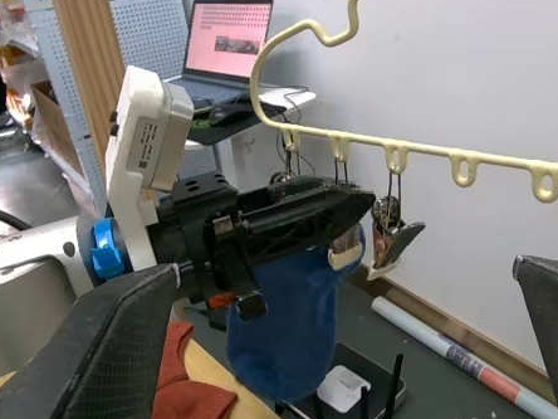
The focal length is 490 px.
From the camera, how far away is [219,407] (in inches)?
16.25

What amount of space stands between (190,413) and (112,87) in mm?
303

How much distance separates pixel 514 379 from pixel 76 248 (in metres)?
1.161

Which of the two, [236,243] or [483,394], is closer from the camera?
[236,243]

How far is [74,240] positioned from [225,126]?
0.892 meters

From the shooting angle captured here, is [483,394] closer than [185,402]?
No

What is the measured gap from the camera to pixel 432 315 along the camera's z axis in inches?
49.53

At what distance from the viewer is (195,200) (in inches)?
9.40

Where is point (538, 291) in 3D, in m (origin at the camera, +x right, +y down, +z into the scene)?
(0.053, 0.017, 0.096)

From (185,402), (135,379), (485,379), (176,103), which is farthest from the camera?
(485,379)

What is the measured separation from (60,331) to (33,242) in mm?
180

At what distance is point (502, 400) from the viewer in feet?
3.646

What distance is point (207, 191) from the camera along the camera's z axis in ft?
0.799

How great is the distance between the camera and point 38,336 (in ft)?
0.760

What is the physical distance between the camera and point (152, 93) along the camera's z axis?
0.638 ft

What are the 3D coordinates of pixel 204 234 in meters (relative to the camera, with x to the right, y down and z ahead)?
(-0.035, 0.012, 0.235)

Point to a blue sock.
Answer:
(288, 313)

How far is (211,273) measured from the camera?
9.41 inches
